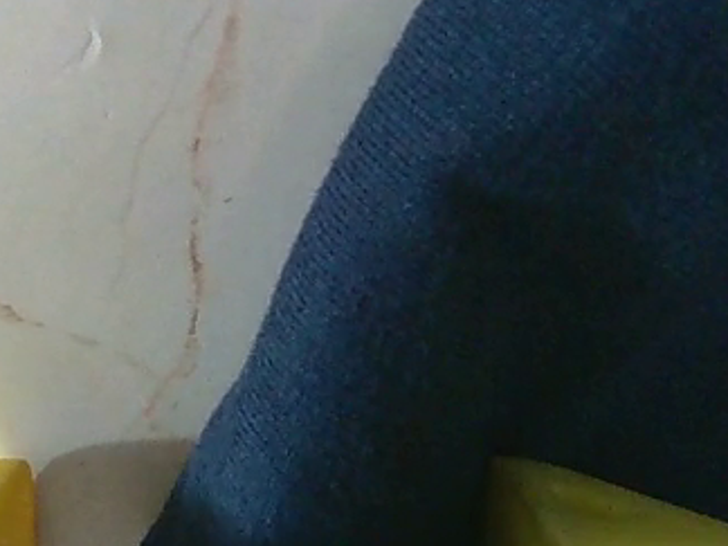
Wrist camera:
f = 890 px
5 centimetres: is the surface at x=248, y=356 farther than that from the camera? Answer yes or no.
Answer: yes
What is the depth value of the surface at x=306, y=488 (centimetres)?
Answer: around 8.3 centimetres
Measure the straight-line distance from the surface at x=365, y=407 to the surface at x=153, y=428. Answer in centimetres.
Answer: around 2.4 centimetres
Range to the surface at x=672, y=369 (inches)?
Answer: around 3.7 inches
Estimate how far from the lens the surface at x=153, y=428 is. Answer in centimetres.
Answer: around 9.1 centimetres
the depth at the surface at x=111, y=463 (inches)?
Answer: around 3.6 inches
